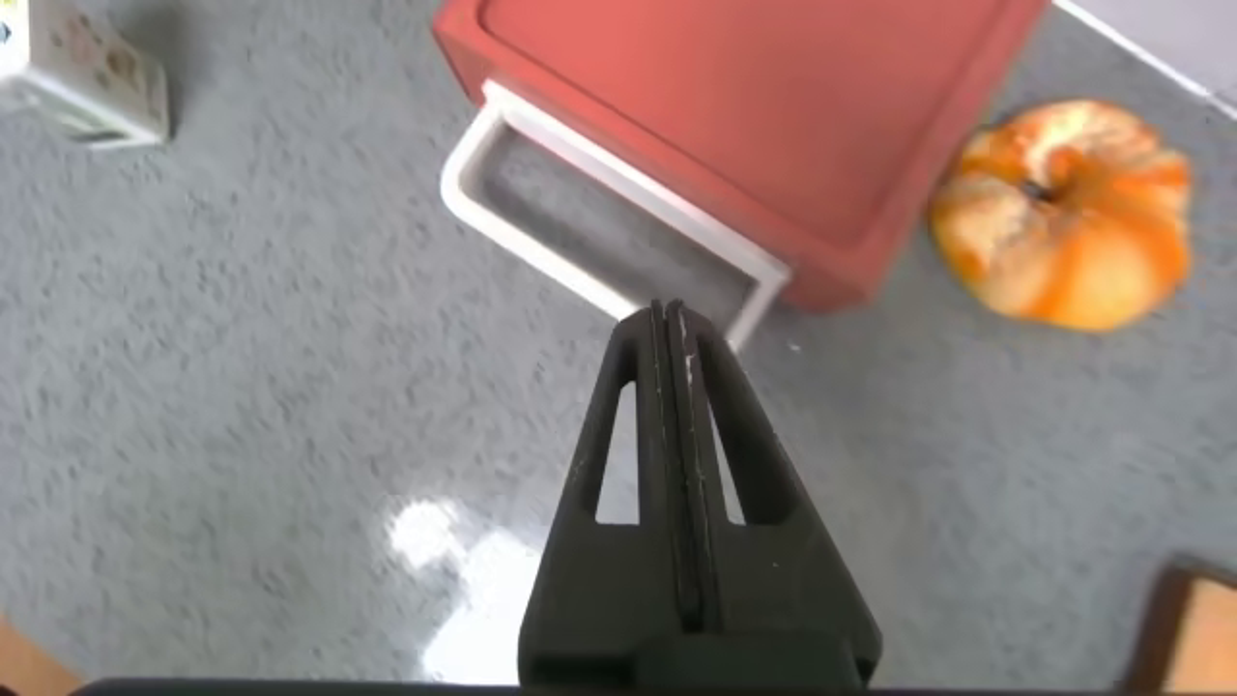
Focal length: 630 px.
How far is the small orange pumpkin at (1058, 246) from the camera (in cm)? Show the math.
True size ≈ 10.8 cm
Endpoints: (1058, 101), (1058, 325)
Size in pixels = 325 - 101 = 224 px
Depth = focal length × true size / size in pixels = 630 × 10.8 / 224 = 30.4 cm
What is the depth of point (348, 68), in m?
0.320
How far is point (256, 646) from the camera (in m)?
0.303
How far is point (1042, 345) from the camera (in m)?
0.306
